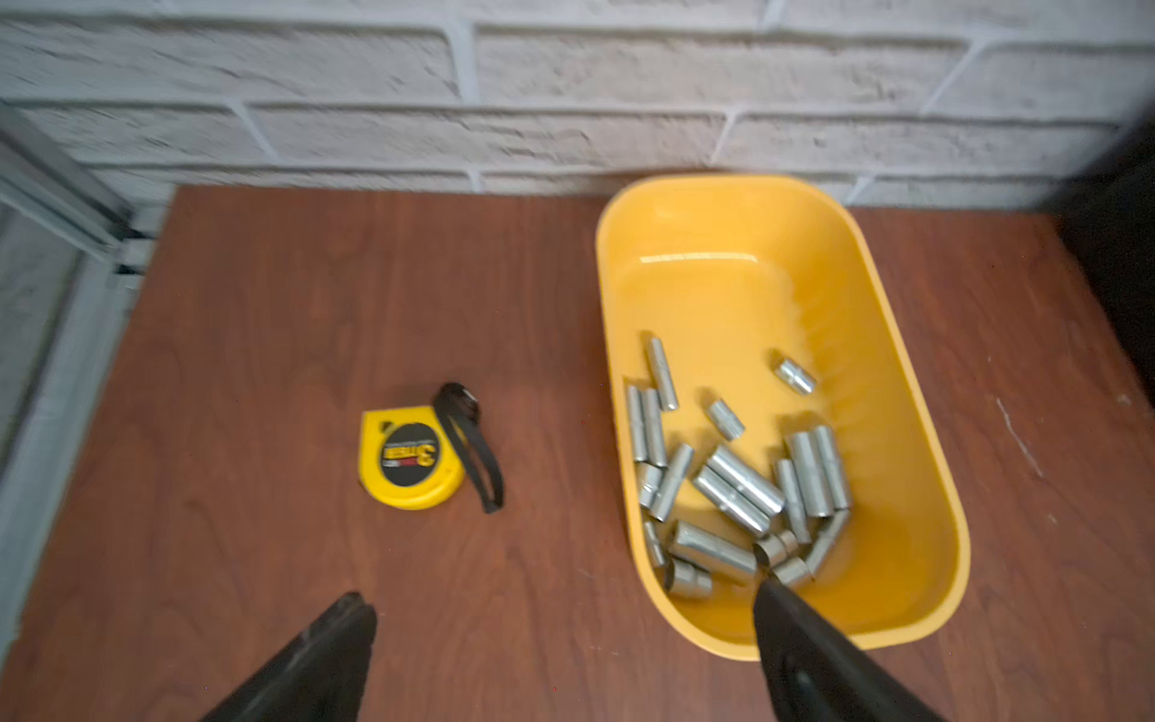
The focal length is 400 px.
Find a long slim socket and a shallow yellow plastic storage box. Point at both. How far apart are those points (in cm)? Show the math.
Long slim socket: pixel (683, 455), depth ≈ 26.3 cm
Shallow yellow plastic storage box: pixel (736, 266), depth ≈ 32.4 cm
Gap in the image plane ≈ 14.1 cm
Depth gap = 32.4 − 26.3 = 6.1 cm
Distance = √(gap in the image plane² + depth gap²) = √(14.1² + 6.1²) = 15.4 cm
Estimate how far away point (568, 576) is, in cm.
24.4
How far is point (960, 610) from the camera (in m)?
0.252
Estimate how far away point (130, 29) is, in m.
0.234
